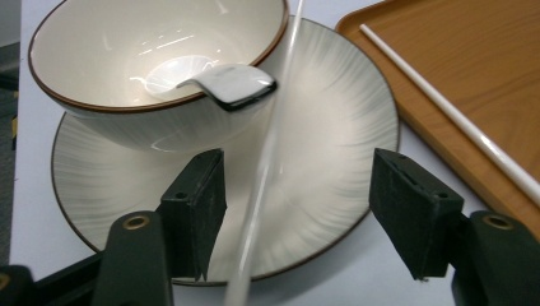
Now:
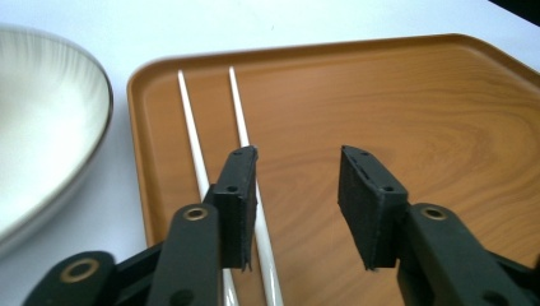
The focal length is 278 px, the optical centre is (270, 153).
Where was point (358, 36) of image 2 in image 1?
out of view
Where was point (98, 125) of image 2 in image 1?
[356, 79]
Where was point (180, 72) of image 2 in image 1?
[364, 26]
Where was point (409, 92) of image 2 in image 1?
out of view
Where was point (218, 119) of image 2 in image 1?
[423, 60]
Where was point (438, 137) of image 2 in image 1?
out of view
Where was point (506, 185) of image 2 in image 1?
out of view
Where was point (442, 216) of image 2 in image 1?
on the gripper
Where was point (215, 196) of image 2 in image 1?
on the gripper
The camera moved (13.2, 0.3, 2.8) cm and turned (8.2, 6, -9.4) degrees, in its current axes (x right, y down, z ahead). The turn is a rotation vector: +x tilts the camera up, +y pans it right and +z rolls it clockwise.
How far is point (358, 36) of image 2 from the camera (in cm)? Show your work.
Same point in image 1: out of view, so can't triangulate
Estimated depth ≈ 30.7 cm
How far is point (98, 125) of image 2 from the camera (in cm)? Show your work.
Same point in image 1: (356, 79)
Lens distortion: small
With the camera's turn undone = (356, 79) rotated by (-8.2, -6, 9.4) degrees = (331, 133)
Disparity in x = 331 - 98 = 233 px
Pixels from centre = 331 - 270 = 61 px
Depth = (focal length · move right - pixels from centre · move ahead) / disparity = (278 · 13.2 - 61 · 2.8) / 233 = (3669.6 - 170.8) / 233 = 3498.8 / 233 = 15.0 cm
